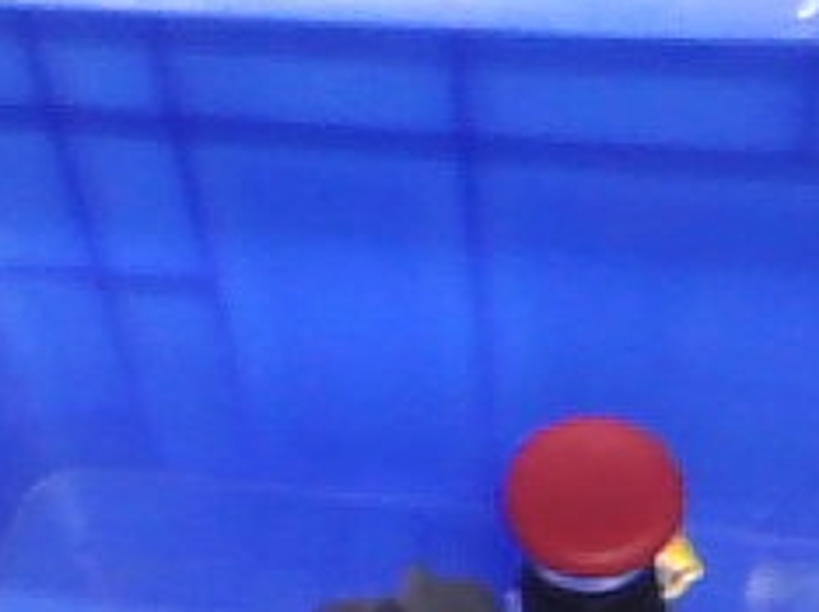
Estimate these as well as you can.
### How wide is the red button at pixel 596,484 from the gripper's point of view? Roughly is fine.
4 cm

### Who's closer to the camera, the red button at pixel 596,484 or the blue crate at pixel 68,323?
the red button

